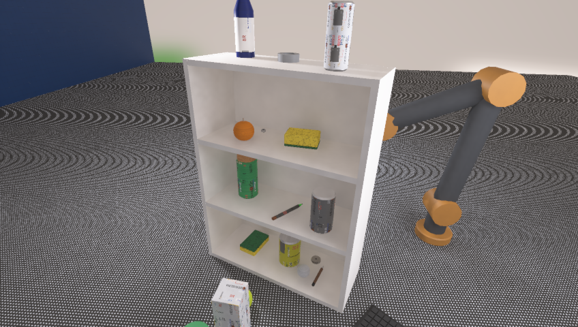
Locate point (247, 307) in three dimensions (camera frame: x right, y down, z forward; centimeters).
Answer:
(-10.5, 36.0, 72.0)

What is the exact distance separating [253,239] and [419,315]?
1.925 feet

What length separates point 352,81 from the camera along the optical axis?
0.575 metres

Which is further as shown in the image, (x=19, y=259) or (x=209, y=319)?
(x=19, y=259)

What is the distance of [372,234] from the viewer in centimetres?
117.4

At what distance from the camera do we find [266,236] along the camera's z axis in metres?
1.088

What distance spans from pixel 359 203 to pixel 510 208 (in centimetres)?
111.8

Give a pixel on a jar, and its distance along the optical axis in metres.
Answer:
(247, 176), 0.919 metres

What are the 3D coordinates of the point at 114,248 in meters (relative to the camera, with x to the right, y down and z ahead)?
(-0.649, 0.317, 1.071)

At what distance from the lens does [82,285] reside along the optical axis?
0.926m

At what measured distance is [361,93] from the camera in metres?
0.761

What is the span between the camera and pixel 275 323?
826 millimetres

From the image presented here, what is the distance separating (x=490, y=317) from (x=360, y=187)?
24.61 inches

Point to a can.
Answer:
[338,35]

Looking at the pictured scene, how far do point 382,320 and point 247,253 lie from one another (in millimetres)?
487

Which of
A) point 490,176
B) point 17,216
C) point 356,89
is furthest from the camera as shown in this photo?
point 490,176

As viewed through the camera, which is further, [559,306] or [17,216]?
[17,216]

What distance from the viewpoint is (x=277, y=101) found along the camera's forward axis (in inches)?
34.92

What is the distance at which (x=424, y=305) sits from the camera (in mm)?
888
